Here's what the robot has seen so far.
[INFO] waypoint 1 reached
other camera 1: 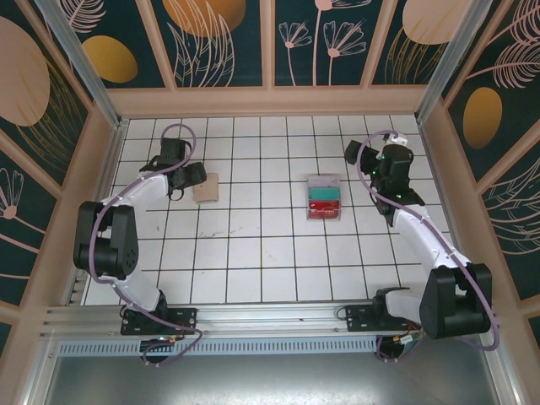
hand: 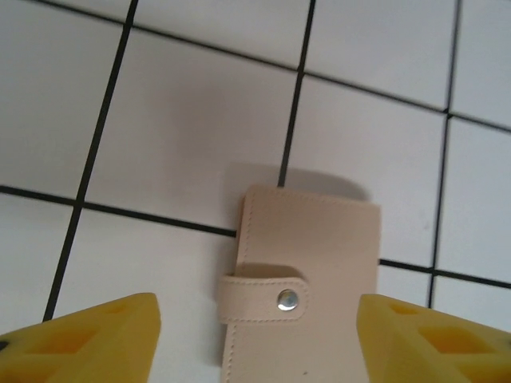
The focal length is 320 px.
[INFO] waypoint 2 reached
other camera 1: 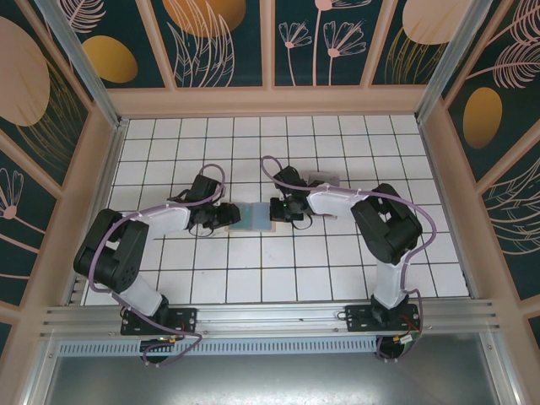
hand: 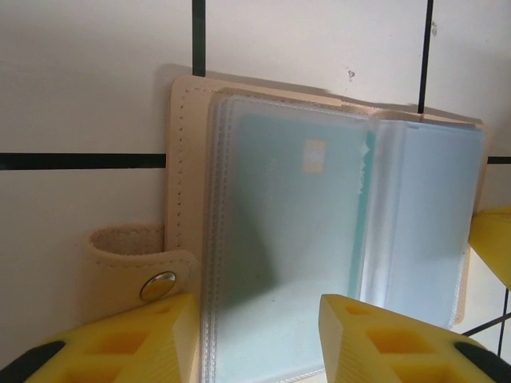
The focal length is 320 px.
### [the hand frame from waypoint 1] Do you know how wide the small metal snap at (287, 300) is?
1cm

